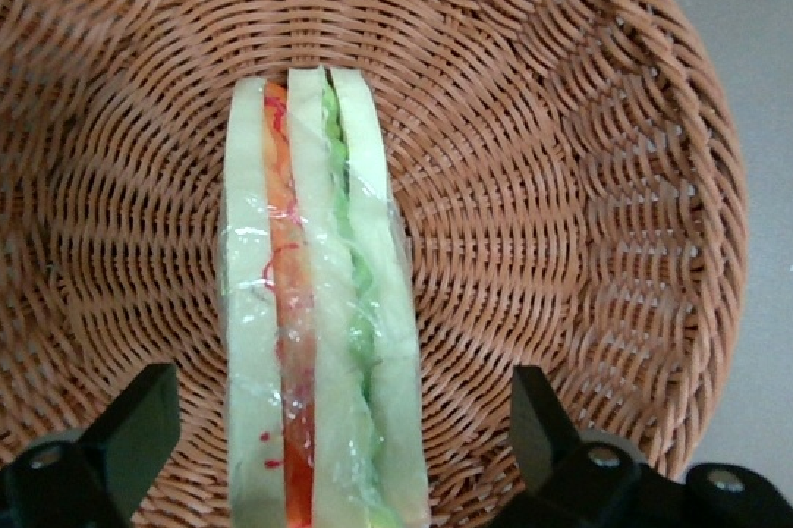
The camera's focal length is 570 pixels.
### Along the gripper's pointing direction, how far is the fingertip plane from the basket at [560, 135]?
Around 7.3 centimetres to go.

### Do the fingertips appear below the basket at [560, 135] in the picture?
Yes.

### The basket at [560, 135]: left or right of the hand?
Going by the photo, right.

